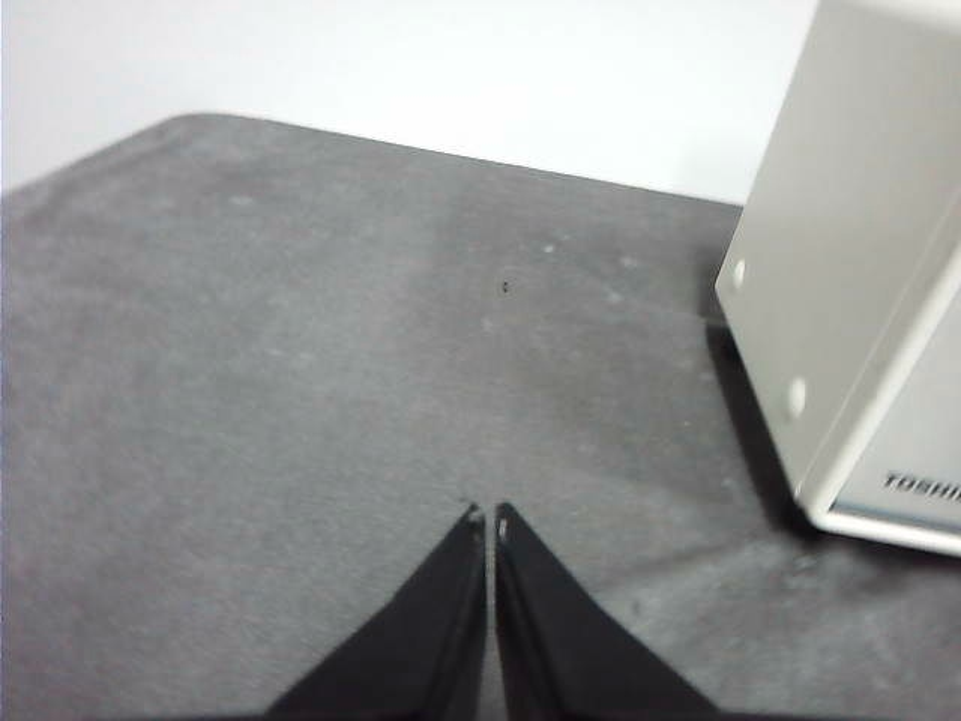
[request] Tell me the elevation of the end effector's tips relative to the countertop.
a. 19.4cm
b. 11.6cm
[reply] b
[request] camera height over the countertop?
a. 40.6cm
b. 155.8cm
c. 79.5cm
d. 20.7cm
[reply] d
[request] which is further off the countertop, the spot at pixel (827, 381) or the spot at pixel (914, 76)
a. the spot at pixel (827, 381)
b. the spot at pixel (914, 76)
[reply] b
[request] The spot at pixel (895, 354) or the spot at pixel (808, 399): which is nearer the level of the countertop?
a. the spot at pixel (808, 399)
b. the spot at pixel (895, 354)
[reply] a
